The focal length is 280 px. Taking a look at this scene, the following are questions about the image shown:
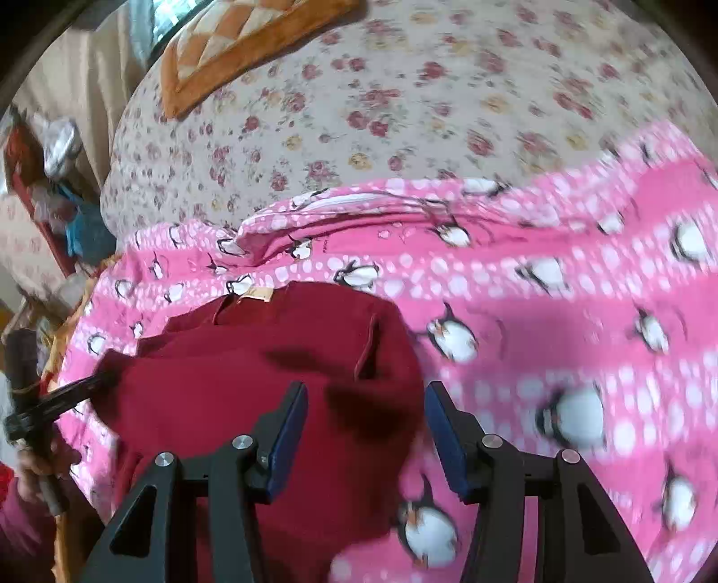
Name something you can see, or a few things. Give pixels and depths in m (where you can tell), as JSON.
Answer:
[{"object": "orange cushion", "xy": [242, 40]}, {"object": "blanket", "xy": [560, 314], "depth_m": 0.183}]

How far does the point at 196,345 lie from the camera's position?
26.5 cm

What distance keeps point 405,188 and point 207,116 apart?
36.8 cm

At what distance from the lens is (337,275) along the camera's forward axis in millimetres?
303

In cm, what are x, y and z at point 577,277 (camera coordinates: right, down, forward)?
(20.0, -3.7, 19.8)

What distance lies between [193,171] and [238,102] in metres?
0.17

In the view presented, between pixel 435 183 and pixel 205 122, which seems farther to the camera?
pixel 205 122

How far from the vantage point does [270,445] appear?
0.249ft

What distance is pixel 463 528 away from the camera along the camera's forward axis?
0.12 m

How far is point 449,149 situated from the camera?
0.25 m

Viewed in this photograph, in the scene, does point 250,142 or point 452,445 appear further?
point 250,142

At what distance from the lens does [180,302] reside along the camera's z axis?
41.9 cm

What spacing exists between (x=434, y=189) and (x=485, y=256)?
83 millimetres

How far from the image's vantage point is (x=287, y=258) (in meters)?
0.35

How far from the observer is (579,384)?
14.1 cm

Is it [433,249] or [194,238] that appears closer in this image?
[433,249]

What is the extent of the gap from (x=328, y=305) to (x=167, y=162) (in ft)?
1.66

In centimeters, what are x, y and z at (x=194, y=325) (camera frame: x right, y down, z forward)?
(-22.1, 1.0, 31.8)
